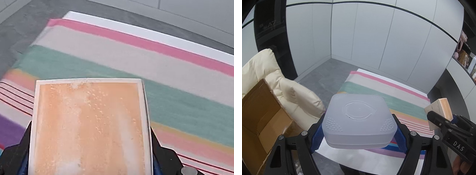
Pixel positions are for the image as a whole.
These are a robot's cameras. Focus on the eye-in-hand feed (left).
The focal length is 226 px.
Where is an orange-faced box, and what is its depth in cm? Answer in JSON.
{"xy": [90, 132], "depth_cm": 9.0}
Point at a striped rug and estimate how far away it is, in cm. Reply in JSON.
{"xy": [196, 102], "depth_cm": 38.5}
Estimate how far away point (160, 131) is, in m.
0.357
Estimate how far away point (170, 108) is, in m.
0.383
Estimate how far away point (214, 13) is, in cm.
102.5
